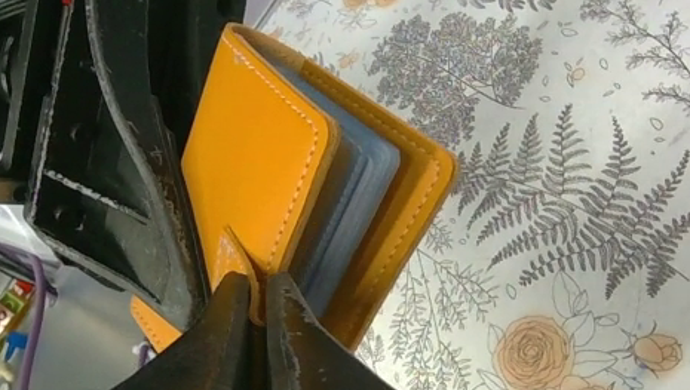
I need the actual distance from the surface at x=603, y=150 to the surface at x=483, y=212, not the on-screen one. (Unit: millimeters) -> 72 mm
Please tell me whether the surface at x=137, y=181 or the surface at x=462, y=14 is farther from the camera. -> the surface at x=462, y=14
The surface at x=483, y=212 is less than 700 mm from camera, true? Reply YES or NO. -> YES
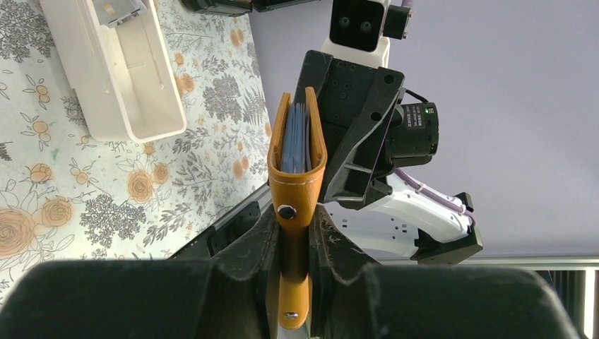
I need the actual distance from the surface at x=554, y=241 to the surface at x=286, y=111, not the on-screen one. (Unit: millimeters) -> 906 mm
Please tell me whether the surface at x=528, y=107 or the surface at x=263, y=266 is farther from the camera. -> the surface at x=528, y=107
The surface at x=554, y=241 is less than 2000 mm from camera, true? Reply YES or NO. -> YES
